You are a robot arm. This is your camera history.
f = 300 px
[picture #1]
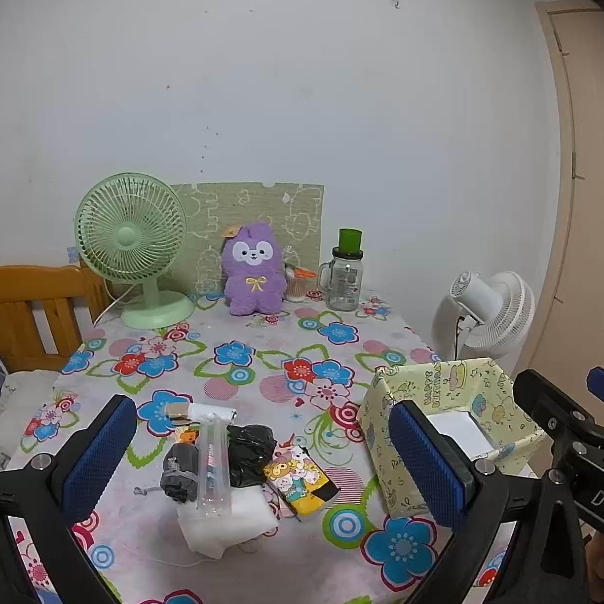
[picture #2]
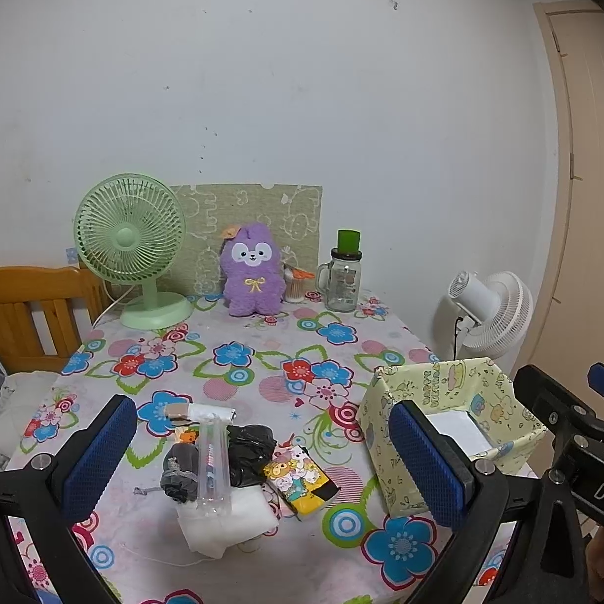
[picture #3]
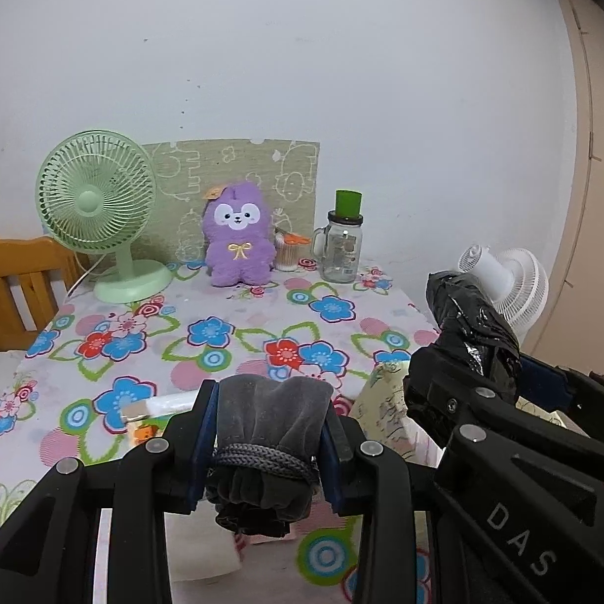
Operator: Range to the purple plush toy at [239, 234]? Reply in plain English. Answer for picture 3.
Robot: The depth at the purple plush toy at [239, 234] is 57.4 cm.
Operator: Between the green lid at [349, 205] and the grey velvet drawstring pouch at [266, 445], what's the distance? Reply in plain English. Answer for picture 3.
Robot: The distance separating the green lid at [349, 205] and the grey velvet drawstring pouch at [266, 445] is roughly 54.7 cm.
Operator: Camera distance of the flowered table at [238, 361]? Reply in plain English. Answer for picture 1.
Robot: The depth at the flowered table at [238, 361] is 52.0 cm.
